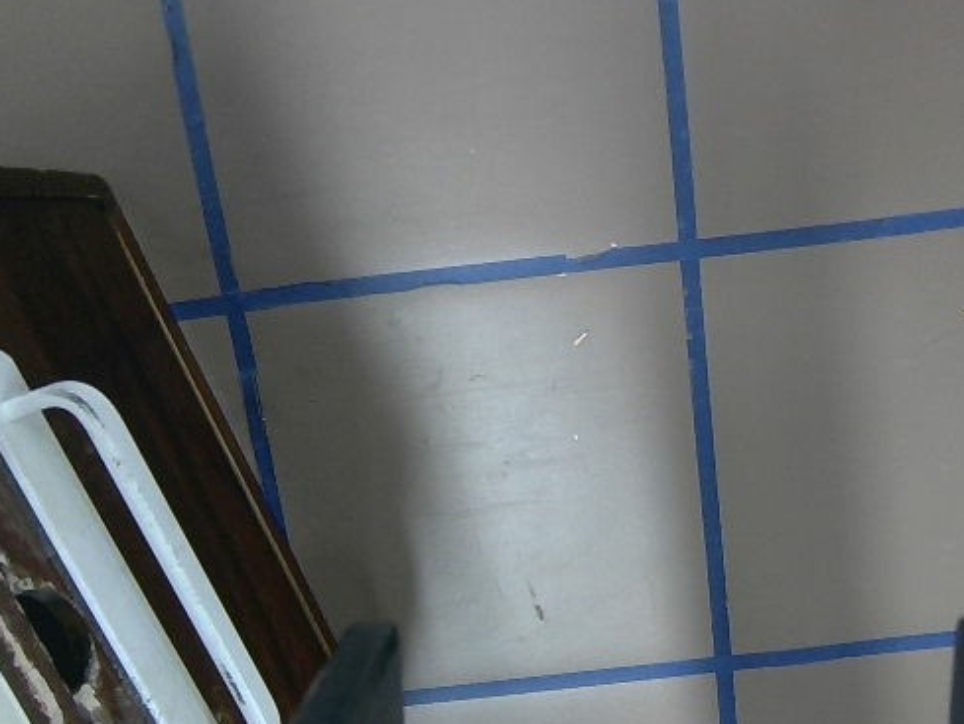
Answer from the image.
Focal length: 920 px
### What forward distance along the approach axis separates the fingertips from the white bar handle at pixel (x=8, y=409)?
~16 cm.

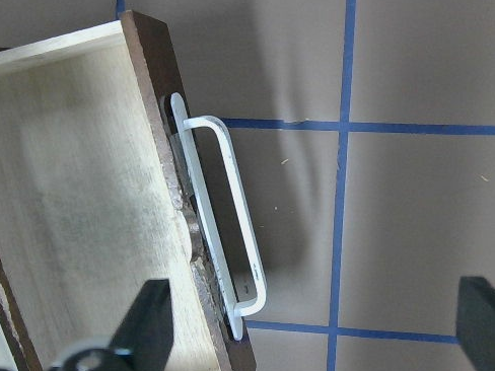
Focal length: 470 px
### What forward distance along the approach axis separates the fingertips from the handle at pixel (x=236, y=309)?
~21 cm.

